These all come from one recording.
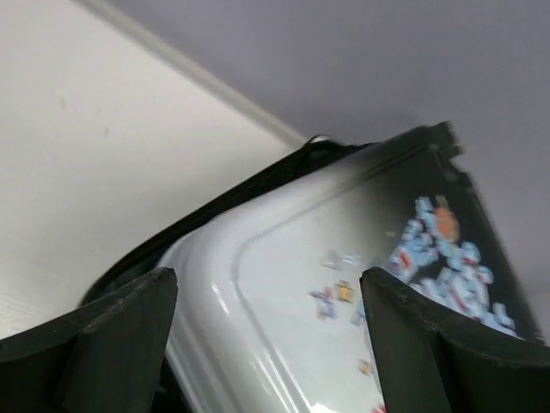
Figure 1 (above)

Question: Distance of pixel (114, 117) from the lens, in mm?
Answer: Estimated at 484mm.

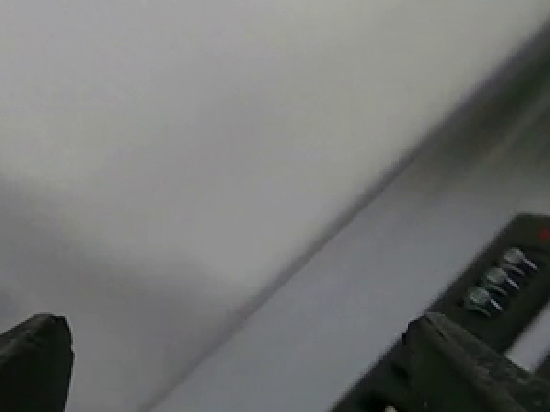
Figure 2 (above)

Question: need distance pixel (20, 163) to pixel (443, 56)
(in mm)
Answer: 152mm

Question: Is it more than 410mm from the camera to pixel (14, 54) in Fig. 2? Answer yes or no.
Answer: No.

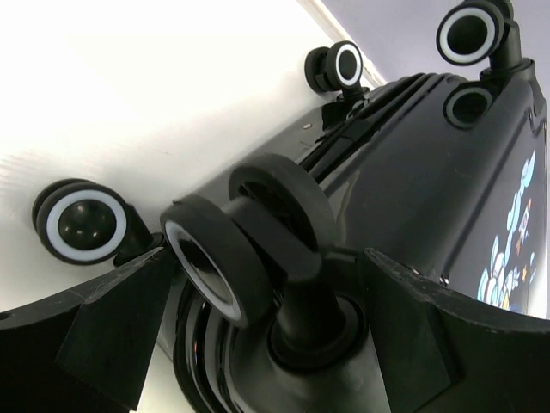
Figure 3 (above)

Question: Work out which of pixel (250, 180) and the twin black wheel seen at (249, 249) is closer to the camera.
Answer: It looks like the twin black wheel seen at (249, 249) is nearer.

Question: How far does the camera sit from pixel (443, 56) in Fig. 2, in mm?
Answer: That's 267mm.

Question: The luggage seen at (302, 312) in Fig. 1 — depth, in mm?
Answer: Around 276mm.

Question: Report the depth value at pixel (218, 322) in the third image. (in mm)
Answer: Depth: 173mm.

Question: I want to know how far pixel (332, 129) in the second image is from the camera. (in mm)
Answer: Roughly 241mm.

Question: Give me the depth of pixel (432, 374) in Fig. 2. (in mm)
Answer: 134mm.

